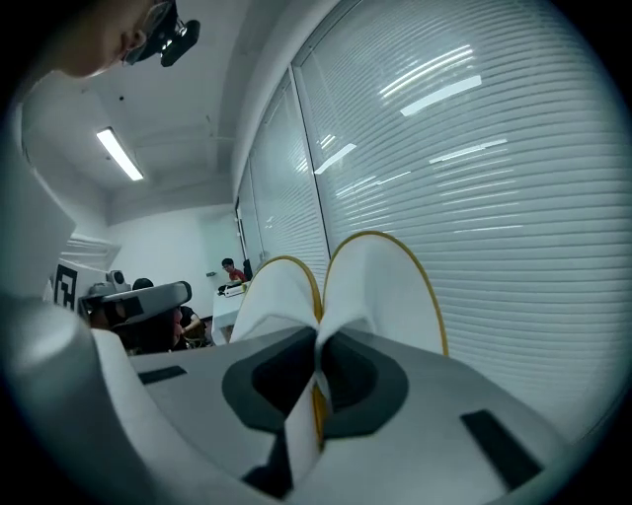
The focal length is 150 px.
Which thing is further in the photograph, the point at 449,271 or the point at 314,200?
the point at 314,200

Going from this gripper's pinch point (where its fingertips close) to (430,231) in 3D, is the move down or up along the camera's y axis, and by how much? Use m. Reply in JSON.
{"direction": "up", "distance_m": 0.108}

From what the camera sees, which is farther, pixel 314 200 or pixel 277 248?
pixel 277 248

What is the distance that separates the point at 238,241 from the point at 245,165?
1896 millimetres

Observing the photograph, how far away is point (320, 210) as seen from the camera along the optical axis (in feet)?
1.965

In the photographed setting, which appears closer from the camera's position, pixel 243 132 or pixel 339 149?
pixel 339 149

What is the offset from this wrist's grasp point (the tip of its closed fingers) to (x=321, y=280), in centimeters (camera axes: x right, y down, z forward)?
(1.3, 7.6, 62.3)

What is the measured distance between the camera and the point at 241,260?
305.0 centimetres

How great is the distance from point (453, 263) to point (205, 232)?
3624 mm

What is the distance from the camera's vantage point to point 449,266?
0.283 metres

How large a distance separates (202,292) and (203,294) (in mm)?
46

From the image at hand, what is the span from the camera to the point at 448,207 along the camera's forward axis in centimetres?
26.1

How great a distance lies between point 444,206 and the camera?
267 mm

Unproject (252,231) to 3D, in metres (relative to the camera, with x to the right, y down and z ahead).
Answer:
(-0.833, -0.285, 1.734)

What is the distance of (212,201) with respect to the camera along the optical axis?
2.741m

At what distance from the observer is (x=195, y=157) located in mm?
2127

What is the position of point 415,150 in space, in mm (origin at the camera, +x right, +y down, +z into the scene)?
(229, -252, 282)

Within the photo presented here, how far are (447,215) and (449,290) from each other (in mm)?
177

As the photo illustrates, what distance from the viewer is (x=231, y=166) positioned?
8.347 feet

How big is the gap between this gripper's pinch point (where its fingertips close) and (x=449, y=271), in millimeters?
357

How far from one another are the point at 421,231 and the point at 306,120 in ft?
2.227

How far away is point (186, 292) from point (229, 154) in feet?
11.925

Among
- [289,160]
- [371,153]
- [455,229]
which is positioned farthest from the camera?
[289,160]

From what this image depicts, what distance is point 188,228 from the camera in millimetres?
2461

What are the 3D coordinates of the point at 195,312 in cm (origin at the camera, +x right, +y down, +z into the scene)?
(-259.5, 120.0, 245.9)

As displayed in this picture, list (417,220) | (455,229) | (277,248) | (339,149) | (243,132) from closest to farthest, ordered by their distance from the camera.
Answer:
(455,229) < (417,220) < (339,149) < (277,248) < (243,132)

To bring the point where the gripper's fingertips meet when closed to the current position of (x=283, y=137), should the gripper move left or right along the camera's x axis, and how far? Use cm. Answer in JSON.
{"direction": "left", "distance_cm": 20.5}
